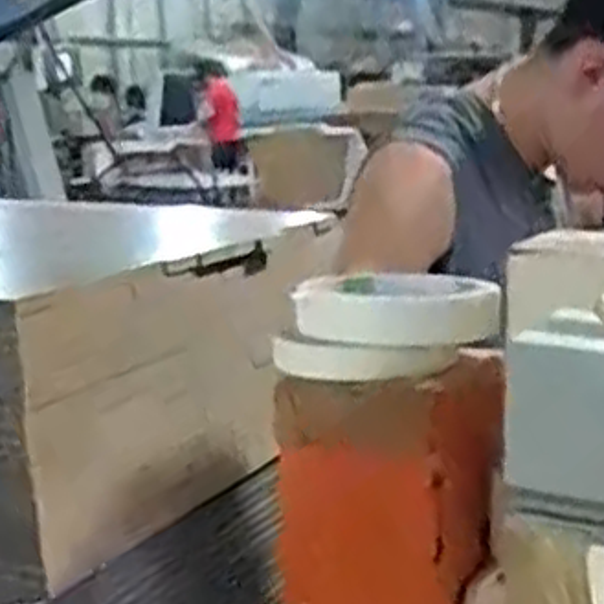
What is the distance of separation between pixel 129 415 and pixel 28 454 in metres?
0.105

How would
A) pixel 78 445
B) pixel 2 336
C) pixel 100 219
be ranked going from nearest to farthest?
pixel 2 336 < pixel 78 445 < pixel 100 219

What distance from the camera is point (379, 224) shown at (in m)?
1.017

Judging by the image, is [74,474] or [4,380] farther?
[74,474]

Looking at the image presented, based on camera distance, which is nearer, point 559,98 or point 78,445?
point 559,98

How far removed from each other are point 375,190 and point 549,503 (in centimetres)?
71.0

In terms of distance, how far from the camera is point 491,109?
41.93 inches

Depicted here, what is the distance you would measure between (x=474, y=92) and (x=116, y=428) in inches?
19.10

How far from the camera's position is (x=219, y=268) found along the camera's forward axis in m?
1.199

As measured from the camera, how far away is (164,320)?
3.701 feet

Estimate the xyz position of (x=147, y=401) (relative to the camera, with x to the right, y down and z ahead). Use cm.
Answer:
(-15.6, 10.1, 116.2)

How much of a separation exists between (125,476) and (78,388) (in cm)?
15.6

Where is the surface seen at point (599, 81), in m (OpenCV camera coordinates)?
(0.269, -0.199, 1.027)

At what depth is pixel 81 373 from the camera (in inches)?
42.92

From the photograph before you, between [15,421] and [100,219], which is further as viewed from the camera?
[100,219]

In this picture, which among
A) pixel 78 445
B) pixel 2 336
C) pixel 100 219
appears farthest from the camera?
pixel 100 219

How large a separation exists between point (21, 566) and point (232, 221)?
0.593 meters

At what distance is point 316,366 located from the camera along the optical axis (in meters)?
0.463

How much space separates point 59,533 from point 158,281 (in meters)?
0.309

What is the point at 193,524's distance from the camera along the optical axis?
42.66 inches

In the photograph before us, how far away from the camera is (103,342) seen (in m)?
1.087

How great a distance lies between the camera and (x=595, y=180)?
1.082 meters

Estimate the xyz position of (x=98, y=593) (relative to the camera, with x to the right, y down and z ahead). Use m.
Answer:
(-0.191, 0.274, 1.064)
